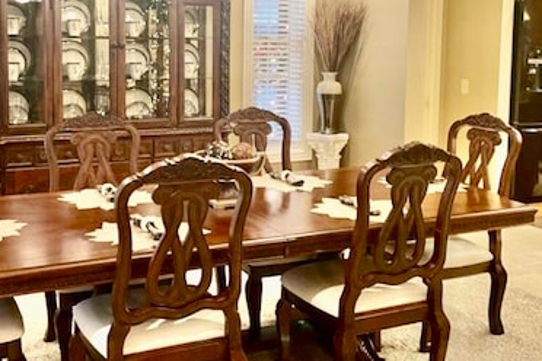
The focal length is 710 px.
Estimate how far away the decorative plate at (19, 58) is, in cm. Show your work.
Opposite edges: (20, 42), (20, 72)
Real size ≈ 18.5 cm
Size in the image = 72 - 42 = 30 px
Distance from the camera = focal length · real size / size in the image = 710 · 18.5 / 30 = 437.8 cm
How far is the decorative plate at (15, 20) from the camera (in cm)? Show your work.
Opposite edges: (15, 5), (15, 36)
Real size ≈ 18.3 cm
Size in the image = 36 - 5 = 31 px
Distance from the camera = focal length · real size / size in the image = 710 · 18.3 / 31 = 419.1 cm
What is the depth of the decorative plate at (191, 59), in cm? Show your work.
Opposite edges: (191, 45), (191, 79)
Real size ≈ 23.1 cm
Size in the image = 79 - 45 = 34 px
Distance from the camera = focal length · real size / size in the image = 710 · 23.1 / 34 = 482.4 cm
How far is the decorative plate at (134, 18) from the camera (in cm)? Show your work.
Opposite edges: (135, 3), (135, 38)
Real size ≈ 22.8 cm
Size in the image = 38 - 3 = 35 px
Distance from the camera = focal length · real size / size in the image = 710 · 22.8 / 35 = 462.5 cm
